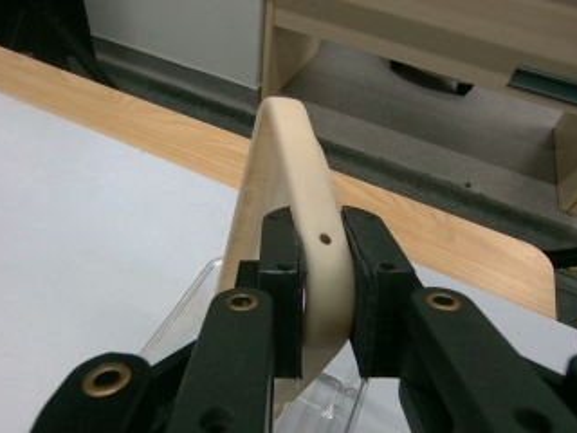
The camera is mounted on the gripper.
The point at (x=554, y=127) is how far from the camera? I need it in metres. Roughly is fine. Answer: approximately 1.72 metres
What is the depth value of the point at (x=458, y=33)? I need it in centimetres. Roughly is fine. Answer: approximately 112 centimetres
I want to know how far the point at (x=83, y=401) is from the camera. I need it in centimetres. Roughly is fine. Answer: approximately 5 centimetres
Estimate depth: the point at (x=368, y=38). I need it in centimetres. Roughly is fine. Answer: approximately 125 centimetres
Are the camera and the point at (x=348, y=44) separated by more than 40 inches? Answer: yes
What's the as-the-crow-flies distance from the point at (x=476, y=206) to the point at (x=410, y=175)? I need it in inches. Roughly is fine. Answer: approximately 10 inches
